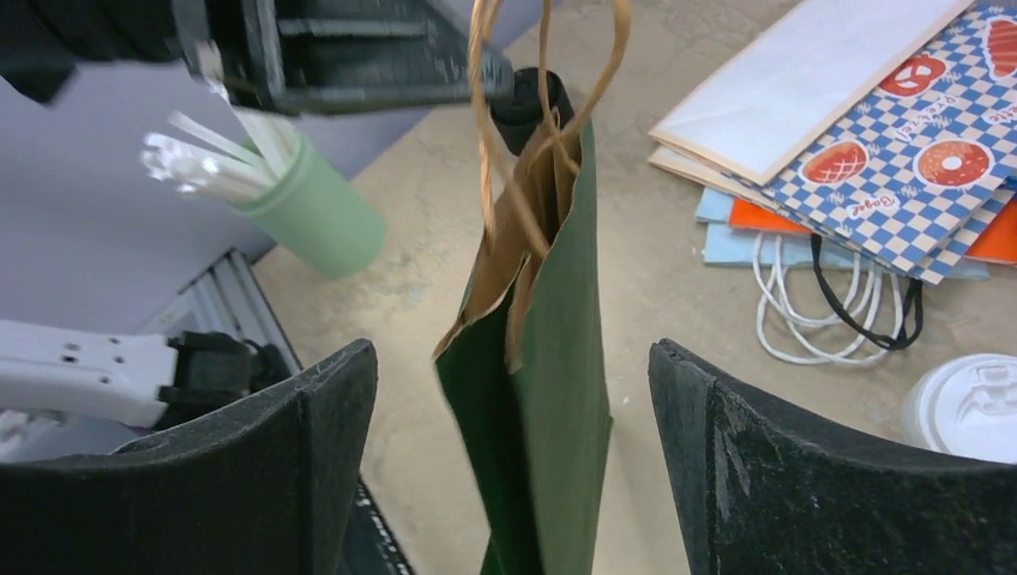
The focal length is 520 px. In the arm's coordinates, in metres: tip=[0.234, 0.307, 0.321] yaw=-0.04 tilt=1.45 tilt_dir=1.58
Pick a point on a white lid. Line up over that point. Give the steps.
White lid: at (962, 400)
Where the gripper would land: (655, 511)
Gap right in the image: about 0.203 m
Gap up in the image: about 0.047 m
Image right, in the arm's axes = (cos(yaw), sin(yaw)) = (cos(-0.04), sin(-0.04)) = (0.999, -0.040)
Image up, in the arm's axes = (-sin(yaw), cos(yaw)) = (0.040, 0.999)
Move = gap right * image right + gap up * image up = 0.203 * (0.999, -0.040) + 0.047 * (0.040, 0.999) = (0.205, 0.039) m
Target = tip + move = (0.234, 0.307) + (0.205, 0.039) = (0.439, 0.346) m
Length of the move = sqrt(0.205^2 + 0.039^2) = 0.209 m
Lined up to begin with (within 0.02 m)? 0.209 >= 0.02, so no
